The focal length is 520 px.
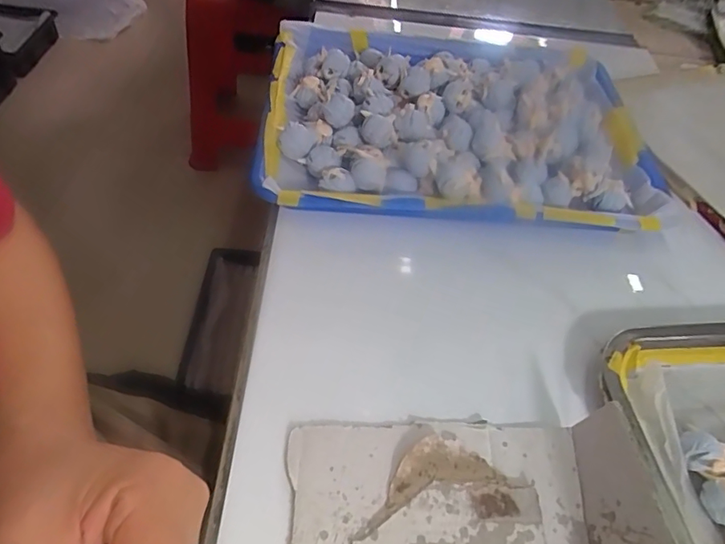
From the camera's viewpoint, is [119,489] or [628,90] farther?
[628,90]

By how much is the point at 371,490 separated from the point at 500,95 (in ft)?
1.143

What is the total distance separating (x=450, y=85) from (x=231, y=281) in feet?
2.897

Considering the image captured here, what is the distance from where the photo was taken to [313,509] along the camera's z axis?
27.4cm

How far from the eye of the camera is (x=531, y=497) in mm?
284

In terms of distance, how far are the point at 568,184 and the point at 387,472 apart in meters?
0.269

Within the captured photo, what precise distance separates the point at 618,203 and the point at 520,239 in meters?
0.098

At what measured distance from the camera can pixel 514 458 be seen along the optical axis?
0.991ft

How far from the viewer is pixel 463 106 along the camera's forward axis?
0.448 metres

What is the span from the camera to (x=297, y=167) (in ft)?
1.376

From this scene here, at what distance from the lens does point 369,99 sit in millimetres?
428

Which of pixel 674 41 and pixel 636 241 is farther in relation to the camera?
pixel 674 41

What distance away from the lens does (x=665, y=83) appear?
1.829ft

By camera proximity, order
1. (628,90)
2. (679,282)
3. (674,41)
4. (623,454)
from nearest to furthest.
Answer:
(623,454) < (679,282) < (628,90) < (674,41)

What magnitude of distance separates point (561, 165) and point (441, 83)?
0.124 m

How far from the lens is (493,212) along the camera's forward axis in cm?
39.5

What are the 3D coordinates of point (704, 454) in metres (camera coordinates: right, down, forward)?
(0.193, 0.103, 0.296)

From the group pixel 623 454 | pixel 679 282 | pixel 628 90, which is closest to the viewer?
pixel 623 454

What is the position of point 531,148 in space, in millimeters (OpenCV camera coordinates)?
(142, -104, 442)

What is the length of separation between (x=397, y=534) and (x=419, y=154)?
0.262 m

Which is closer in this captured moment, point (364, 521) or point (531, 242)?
point (364, 521)

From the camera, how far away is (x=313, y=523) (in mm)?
269

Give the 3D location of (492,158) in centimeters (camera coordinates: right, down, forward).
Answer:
(10.4, -9.1, 42.0)
